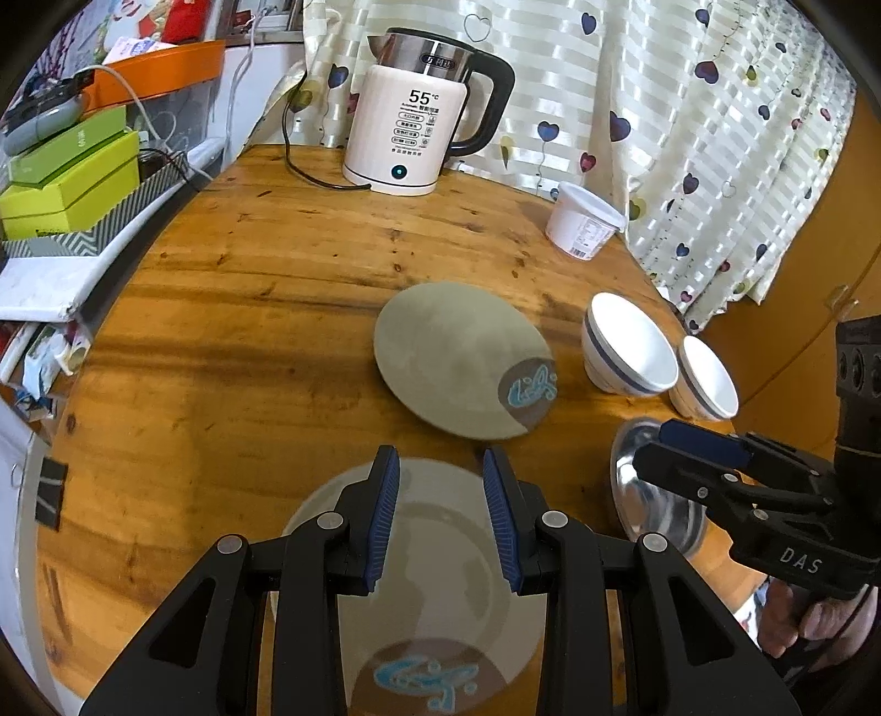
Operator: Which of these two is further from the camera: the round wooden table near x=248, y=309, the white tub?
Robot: the white tub
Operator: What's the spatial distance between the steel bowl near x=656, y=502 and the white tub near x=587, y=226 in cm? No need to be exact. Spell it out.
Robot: thirty-seven centimetres
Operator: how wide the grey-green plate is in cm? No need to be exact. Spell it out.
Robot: fifteen centimetres
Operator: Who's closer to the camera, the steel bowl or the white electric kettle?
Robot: the steel bowl
